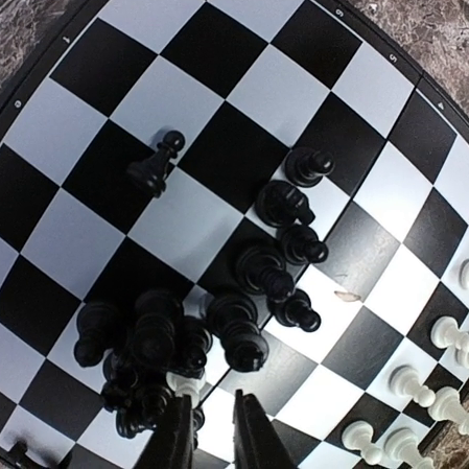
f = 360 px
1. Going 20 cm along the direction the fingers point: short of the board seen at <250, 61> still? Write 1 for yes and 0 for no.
0
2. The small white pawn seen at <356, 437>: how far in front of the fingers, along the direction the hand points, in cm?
2.1 cm
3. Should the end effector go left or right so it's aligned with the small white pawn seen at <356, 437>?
Right
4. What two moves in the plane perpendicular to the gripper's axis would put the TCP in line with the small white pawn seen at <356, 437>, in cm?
6.8 cm to the right and 6.1 cm down
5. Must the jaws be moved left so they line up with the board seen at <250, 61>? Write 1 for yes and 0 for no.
0
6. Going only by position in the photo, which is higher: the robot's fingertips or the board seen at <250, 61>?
The board seen at <250, 61>
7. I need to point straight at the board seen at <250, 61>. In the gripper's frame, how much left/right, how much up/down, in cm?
1.5 cm to the right and 9.1 cm up
